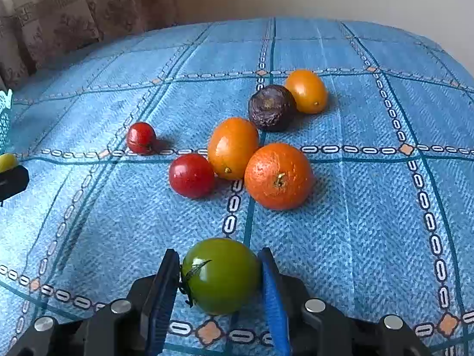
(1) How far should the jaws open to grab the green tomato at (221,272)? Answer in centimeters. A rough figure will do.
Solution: About 3 cm.
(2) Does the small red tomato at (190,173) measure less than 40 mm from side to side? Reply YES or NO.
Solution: YES
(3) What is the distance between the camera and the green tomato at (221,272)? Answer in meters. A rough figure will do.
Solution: I'd estimate 0.10 m.
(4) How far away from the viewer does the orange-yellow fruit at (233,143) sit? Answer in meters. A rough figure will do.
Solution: Somewhere near 0.16 m.
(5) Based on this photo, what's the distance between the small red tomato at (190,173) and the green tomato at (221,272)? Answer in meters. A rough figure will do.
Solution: Best guess: 0.07 m.
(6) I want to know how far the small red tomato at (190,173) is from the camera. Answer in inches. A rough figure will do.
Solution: The small red tomato at (190,173) sits about 6 in away.
